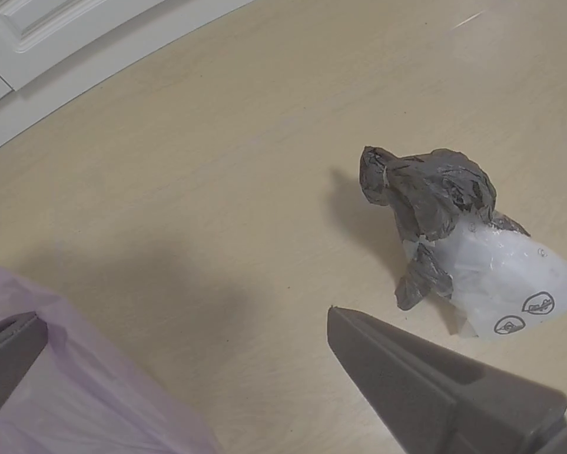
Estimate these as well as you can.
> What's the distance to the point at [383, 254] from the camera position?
29.4 cm
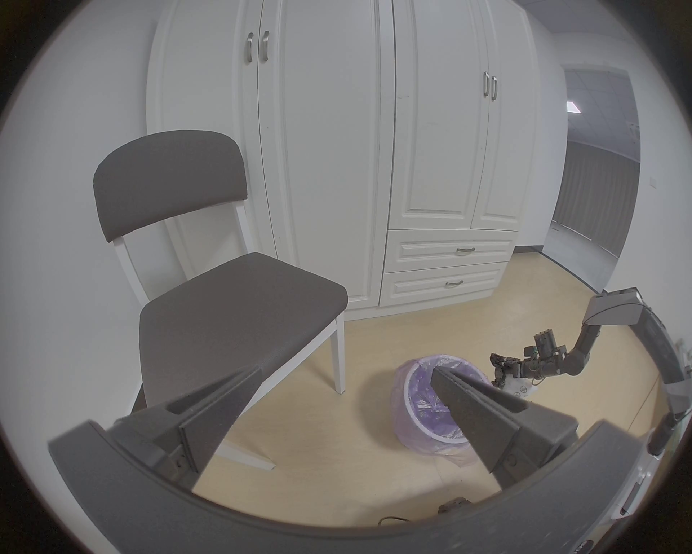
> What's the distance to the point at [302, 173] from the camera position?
51.1 cm
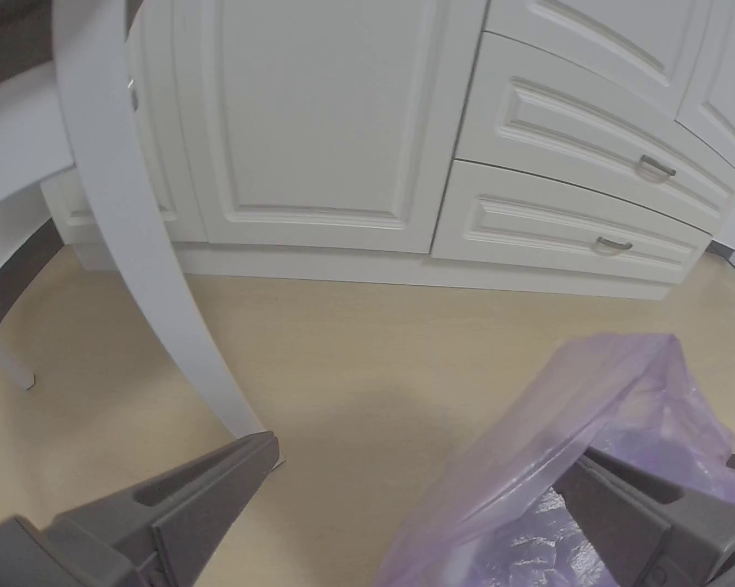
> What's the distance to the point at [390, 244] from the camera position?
49.4 cm
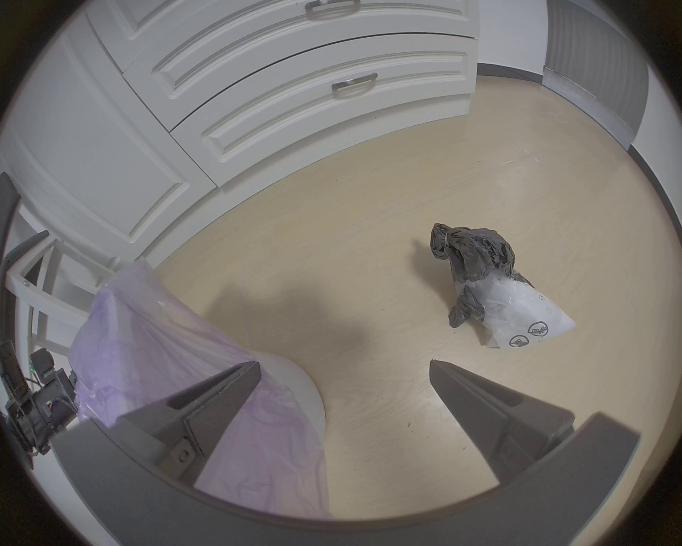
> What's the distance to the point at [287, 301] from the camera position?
30.7 cm
